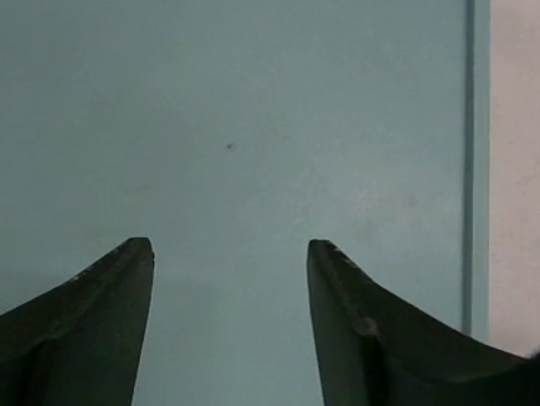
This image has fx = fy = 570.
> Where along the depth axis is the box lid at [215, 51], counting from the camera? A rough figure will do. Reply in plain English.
Close to 23 centimeters.
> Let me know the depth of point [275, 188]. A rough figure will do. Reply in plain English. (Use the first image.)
Somewhere near 23 centimeters.
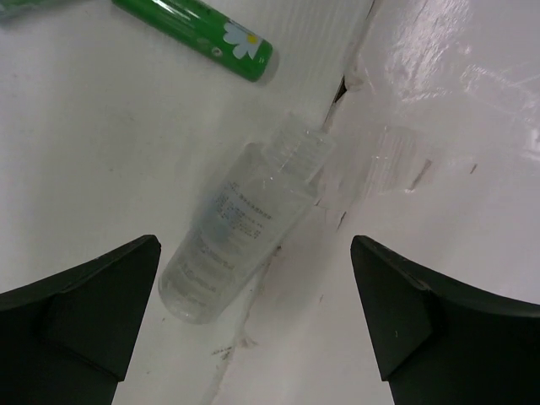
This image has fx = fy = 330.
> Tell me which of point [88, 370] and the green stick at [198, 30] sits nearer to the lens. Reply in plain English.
Point [88, 370].
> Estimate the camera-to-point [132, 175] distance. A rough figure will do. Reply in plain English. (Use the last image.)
The depth is 18 centimeters.
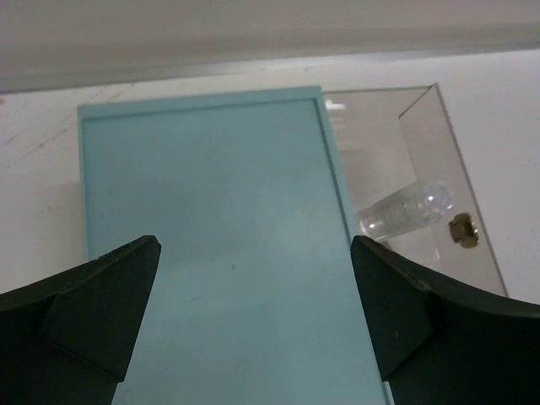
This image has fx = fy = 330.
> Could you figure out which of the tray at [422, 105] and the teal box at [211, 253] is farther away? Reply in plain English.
The tray.
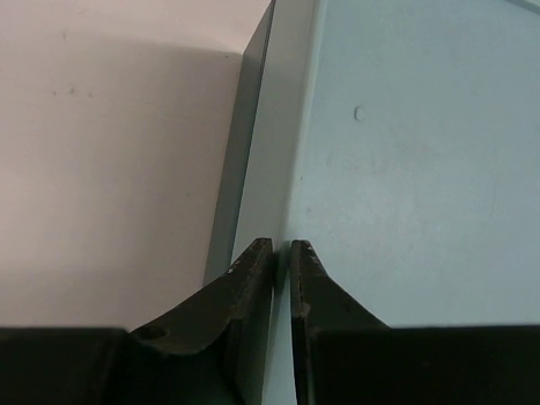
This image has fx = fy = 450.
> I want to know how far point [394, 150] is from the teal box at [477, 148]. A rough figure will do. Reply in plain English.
Roughly 4 centimeters.
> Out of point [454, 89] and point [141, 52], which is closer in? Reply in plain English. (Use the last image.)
Point [454, 89] is the nearer one.
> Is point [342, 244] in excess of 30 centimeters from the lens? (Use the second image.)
No
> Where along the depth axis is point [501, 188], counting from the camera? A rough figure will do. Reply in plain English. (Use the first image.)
The depth is 43 centimeters.
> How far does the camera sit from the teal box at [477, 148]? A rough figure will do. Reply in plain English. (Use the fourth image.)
Roughly 17 centimeters from the viewpoint.
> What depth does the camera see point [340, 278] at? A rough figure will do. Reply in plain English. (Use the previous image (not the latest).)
It's roughly 28 centimeters from the lens.
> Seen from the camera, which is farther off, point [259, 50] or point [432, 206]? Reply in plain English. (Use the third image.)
I think point [259, 50].
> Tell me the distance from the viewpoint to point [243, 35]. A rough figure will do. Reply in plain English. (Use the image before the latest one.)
About 47 centimeters from the camera.
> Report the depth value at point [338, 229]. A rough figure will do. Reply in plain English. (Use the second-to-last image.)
Point [338, 229] sits about 30 centimeters away.
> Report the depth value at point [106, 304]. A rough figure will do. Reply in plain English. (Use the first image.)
Estimated at 10 centimeters.
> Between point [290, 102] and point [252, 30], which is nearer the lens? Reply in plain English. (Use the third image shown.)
It looks like point [290, 102] is nearer.
